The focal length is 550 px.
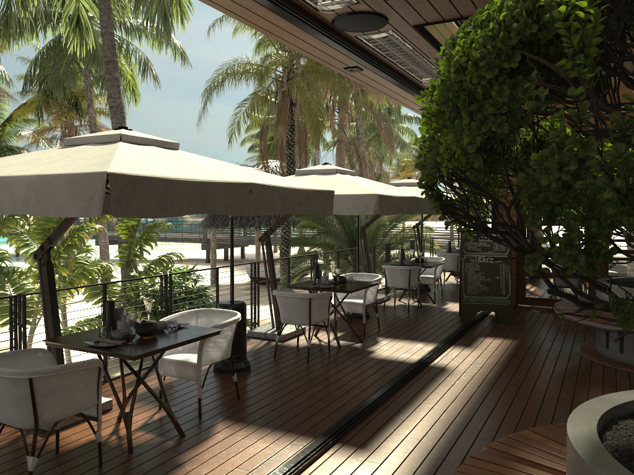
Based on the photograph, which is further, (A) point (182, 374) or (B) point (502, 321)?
(B) point (502, 321)

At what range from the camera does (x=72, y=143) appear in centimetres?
399

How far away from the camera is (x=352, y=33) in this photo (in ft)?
13.0

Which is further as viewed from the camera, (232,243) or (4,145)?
(4,145)

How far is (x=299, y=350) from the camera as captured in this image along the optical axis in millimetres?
6664

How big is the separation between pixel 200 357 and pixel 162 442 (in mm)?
706

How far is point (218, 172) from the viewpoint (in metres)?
3.62

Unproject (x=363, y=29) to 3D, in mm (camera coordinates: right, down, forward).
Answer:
(325, -1372, 3818)

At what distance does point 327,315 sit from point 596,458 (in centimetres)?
474

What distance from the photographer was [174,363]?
4.58 metres

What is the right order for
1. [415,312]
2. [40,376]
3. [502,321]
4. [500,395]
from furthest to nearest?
1. [415,312]
2. [502,321]
3. [500,395]
4. [40,376]

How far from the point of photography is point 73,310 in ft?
68.9

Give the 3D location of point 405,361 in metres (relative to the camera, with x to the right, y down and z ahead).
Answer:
(1.00, 1.52, 6.20)

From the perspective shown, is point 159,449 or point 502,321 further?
point 502,321

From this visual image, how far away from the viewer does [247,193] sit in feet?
11.6

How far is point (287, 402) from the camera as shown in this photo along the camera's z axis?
4.86 metres

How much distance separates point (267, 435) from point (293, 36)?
9.81ft

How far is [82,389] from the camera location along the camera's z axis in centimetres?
346

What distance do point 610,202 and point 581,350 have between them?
20.4 ft

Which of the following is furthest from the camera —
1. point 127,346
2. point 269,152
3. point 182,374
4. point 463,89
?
point 269,152

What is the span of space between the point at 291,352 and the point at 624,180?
5.84m

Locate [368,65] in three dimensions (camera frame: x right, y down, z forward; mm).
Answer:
(435, -1374, 4674)

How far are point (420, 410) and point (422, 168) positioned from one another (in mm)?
3382
